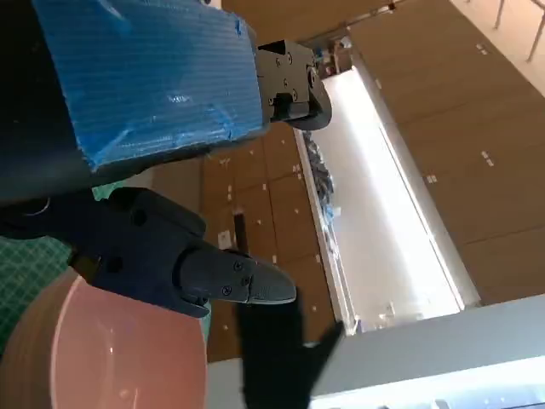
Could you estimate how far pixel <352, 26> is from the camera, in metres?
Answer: ~3.129 m
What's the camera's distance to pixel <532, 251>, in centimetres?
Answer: ~156.5 cm
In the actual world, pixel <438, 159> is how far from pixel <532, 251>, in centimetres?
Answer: ~70.7 cm
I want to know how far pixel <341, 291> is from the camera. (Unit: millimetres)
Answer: ~1842 mm
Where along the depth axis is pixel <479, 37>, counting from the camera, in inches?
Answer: ~98.7 in
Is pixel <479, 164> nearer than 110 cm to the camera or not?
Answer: no
